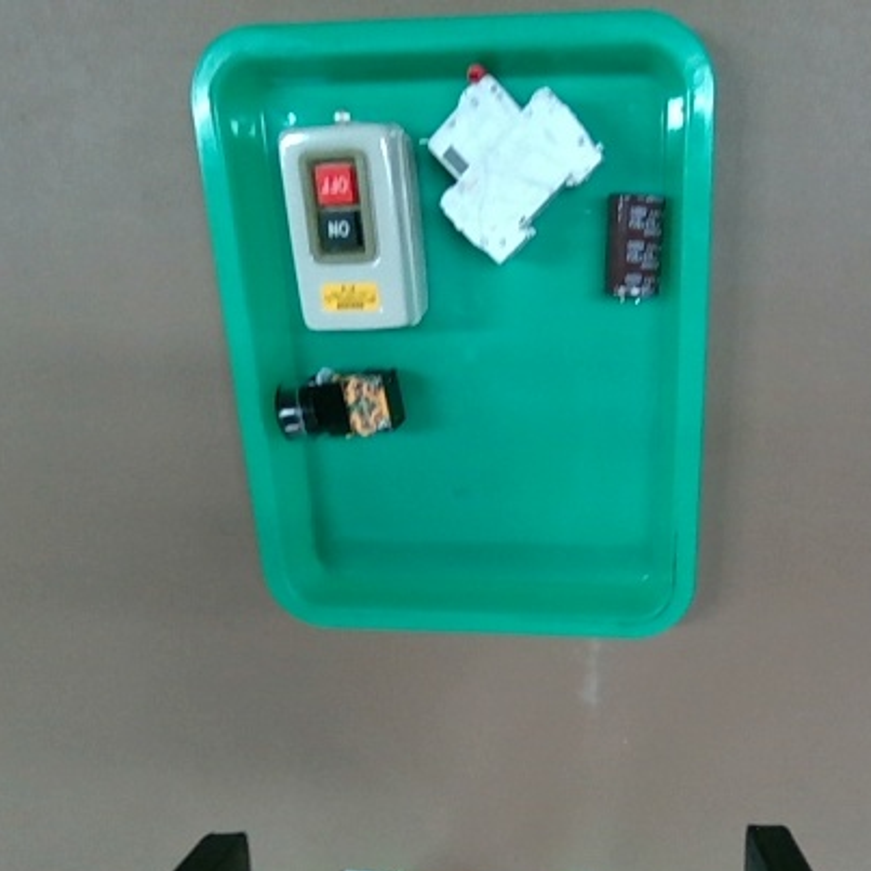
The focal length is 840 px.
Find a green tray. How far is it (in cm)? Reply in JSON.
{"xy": [528, 506], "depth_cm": 51.4}
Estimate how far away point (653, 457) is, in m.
0.494
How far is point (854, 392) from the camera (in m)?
0.469
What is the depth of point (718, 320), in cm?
46.2
